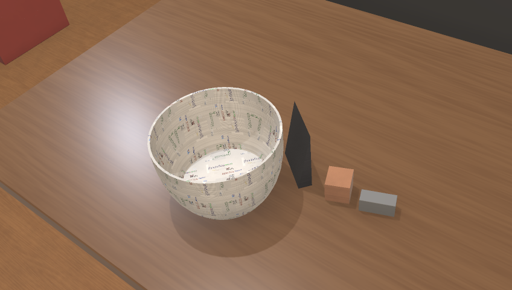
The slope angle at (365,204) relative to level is 89°.
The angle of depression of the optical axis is 46°.
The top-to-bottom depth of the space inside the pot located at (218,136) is 98 mm.
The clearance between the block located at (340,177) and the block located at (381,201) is 13 mm.
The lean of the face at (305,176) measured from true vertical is 0°.
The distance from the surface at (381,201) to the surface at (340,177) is 59 mm.
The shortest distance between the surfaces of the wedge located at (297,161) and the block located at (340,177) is 22 mm.
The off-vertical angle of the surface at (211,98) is 1°.
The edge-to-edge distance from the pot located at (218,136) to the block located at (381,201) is 107 mm.
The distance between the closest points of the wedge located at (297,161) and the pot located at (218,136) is 22 mm.
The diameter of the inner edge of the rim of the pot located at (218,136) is 164 mm.
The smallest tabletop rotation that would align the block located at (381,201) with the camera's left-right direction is 17°.
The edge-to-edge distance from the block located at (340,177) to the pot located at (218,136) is 60 mm.
